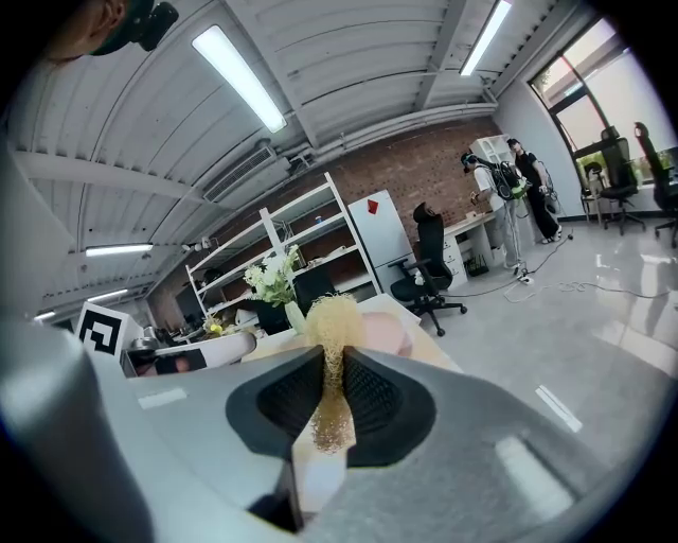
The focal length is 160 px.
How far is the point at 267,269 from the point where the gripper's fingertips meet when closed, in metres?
0.389

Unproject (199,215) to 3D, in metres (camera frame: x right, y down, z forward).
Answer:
(-2.624, -0.977, 2.477)

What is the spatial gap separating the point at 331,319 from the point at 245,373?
61mm

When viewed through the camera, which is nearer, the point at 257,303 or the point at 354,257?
the point at 257,303

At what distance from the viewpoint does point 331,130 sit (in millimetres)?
2121

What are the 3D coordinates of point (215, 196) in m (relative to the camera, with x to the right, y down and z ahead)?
(-1.846, -1.074, 2.018)

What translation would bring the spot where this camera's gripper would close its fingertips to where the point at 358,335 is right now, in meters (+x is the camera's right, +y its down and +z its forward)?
(0.024, -0.003, 0.001)

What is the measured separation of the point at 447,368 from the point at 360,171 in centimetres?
279.1

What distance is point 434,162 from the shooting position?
7.102ft

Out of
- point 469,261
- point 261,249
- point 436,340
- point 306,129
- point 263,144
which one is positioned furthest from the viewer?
point 261,249

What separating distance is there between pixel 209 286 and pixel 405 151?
4.050 metres

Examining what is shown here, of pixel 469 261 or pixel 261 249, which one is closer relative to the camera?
pixel 469 261

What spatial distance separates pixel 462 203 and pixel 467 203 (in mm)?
110

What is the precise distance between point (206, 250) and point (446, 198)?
4260 millimetres

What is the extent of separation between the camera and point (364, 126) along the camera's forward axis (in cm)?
219.3

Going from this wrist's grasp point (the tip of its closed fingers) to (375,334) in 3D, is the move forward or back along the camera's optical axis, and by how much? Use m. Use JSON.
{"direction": "forward", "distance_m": 0.243}

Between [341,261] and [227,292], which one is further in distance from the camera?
[227,292]

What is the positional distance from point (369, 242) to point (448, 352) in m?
1.372

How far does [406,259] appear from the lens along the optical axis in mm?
1737

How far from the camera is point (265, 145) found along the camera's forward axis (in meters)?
1.502

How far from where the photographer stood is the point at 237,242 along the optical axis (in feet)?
7.542

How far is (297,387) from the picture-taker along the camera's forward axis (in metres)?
0.070

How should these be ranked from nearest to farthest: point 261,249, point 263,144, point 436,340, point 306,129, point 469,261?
point 436,340 < point 263,144 < point 306,129 < point 469,261 < point 261,249

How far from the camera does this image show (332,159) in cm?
237.9

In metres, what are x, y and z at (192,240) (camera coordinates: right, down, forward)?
(-3.337, -0.607, 2.978)

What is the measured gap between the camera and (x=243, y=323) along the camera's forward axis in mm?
2332

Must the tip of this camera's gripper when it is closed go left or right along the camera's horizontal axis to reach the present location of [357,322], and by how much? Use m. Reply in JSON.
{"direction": "right", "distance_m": 0.023}
